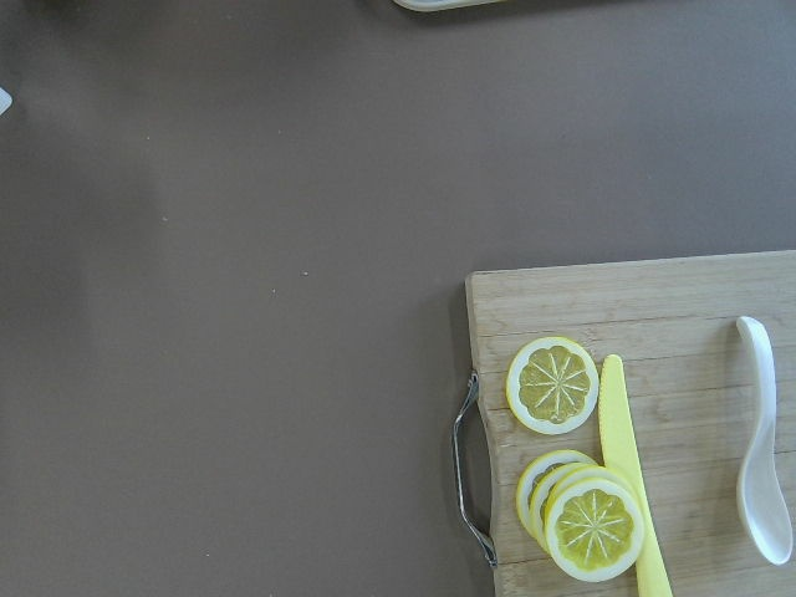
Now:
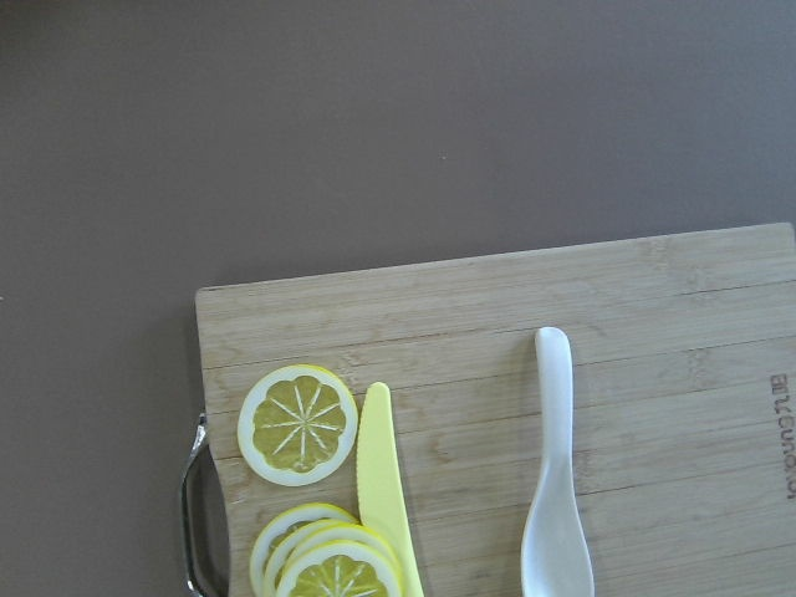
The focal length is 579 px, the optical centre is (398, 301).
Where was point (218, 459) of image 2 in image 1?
[489, 410]
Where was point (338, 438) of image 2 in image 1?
[584, 397]
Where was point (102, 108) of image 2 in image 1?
[386, 126]
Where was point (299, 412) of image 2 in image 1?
[554, 375]
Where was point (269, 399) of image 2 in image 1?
[531, 363]
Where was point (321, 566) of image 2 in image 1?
[582, 497]
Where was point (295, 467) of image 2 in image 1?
[551, 418]
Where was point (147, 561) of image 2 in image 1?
[423, 495]
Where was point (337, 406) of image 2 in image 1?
[583, 371]
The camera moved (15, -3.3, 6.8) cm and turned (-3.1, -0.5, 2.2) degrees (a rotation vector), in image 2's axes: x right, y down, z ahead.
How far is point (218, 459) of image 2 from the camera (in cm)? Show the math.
Same point in image 1: (489, 410)
Lens distortion: small
With the camera's turn undone = (489, 410) rotated by (3.1, 0.5, -2.2) degrees = (497, 374)
Parallax in x = 497 - 218 = 279 px
Pixels from centre = 497 - 398 = 99 px
Depth = (focal length * move right - pixels from centre * move ahead) / parallax = (579 * 15 - 99 * 6.8) / 279 = (8685 - 673.2) / 279 = 8011.8 / 279 = 28.7 cm
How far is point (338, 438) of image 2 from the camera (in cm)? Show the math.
Same point in image 1: (584, 397)
Lens distortion: small
With the camera's turn undone = (584, 397) rotated by (3.1, 0.5, -2.2) degrees = (591, 358)
Parallax in x = 591 - 338 = 253 px
Pixels from centre = 591 - 398 = 193 px
Depth = (focal length * move right - pixels from centre * move ahead) / parallax = (579 * 15 - 193 * 6.8) / 253 = (8685 - 1312.4) / 253 = 7372.6 / 253 = 29.1 cm
